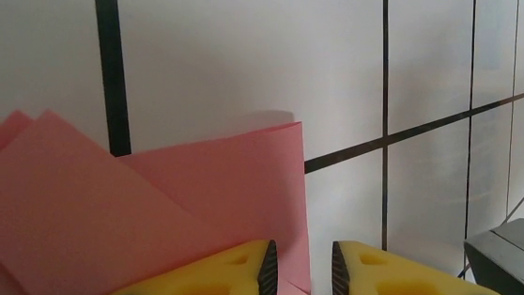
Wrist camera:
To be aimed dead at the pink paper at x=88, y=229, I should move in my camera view up.
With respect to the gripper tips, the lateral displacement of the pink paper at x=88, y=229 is 1.5 inches to the left.
